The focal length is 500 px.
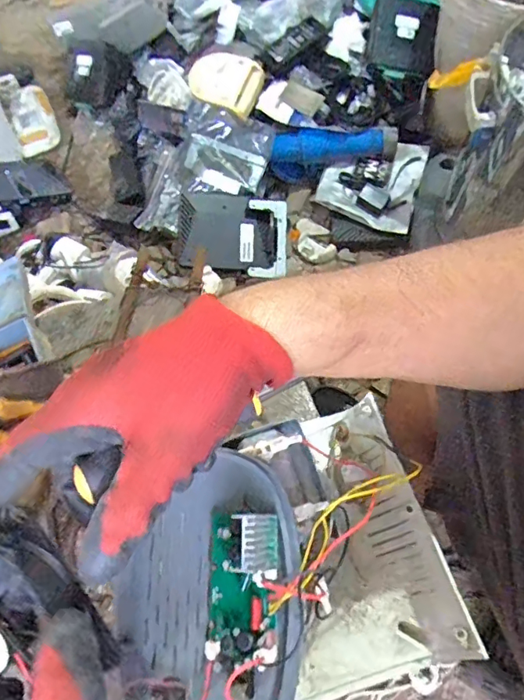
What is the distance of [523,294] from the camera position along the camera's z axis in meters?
0.266

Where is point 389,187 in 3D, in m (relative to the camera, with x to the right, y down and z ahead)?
(0.265, -0.336, 1.027)

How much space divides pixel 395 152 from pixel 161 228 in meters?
0.497

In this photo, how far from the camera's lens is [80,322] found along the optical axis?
22.05 inches

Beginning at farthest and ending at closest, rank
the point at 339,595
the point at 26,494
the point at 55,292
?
the point at 55,292 > the point at 339,595 > the point at 26,494

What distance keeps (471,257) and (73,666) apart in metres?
0.275

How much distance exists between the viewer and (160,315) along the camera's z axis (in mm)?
566

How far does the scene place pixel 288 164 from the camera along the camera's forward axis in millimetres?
1038

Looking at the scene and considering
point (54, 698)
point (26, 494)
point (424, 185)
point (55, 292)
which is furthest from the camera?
point (424, 185)

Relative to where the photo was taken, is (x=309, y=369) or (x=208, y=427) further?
(x=309, y=369)

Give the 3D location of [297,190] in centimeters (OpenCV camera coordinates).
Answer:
(7.6, -34.1, 106.2)

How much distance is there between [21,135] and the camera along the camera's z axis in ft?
3.762

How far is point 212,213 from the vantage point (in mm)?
966

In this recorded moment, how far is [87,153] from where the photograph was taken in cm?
116.3

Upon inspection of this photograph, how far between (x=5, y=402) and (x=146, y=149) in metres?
0.836

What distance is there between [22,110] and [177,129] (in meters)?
0.440

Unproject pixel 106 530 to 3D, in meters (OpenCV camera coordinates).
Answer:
(-0.071, 0.083, 0.228)

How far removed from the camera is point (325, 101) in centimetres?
103.6

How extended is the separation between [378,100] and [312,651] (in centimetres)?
100.3

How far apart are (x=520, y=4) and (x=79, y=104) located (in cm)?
95.9

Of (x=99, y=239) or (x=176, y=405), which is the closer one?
(x=176, y=405)

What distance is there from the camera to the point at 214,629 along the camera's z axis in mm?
335

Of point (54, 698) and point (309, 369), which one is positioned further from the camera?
point (309, 369)
